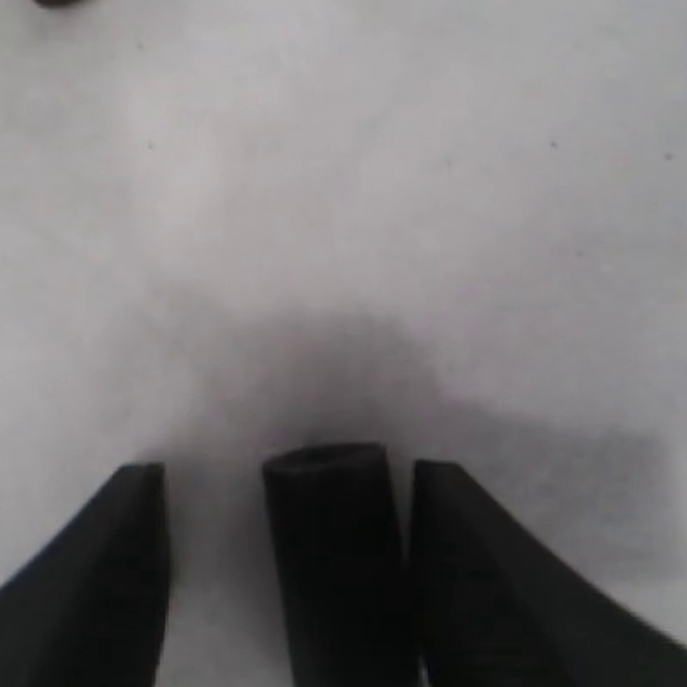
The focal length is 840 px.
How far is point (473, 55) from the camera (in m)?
0.124
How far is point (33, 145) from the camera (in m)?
0.119
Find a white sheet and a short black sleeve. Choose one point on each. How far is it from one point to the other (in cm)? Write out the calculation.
White sheet: at (498, 186), depth ≈ 12.3 cm
Short black sleeve: at (341, 602), depth ≈ 10.3 cm
Gap across the image ≈ 5.9 cm
Depth gap = 12.3 − 10.3 = 2.0 cm
Total distance = √(gap across the image² + depth gap²) = √(5.9² + 2.0²) = 6.2 cm
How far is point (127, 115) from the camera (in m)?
0.120
